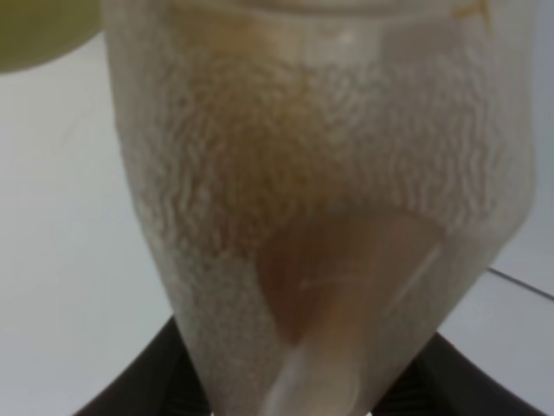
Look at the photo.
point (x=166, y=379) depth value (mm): 82
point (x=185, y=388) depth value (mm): 84
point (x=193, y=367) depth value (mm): 90
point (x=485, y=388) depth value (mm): 80
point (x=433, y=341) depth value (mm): 95
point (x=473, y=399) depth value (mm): 77
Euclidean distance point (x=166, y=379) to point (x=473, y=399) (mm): 46
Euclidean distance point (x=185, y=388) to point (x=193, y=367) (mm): 6
